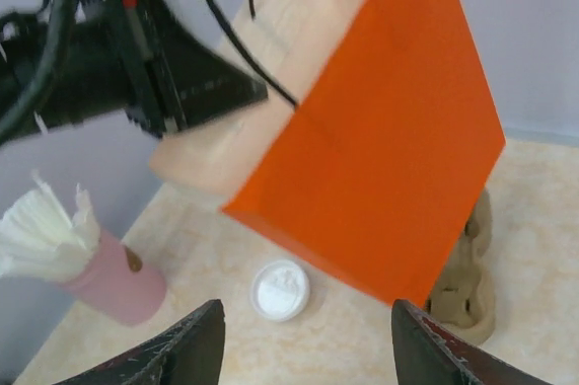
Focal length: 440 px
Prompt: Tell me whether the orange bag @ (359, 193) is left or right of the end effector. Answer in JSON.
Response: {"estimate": "right"}

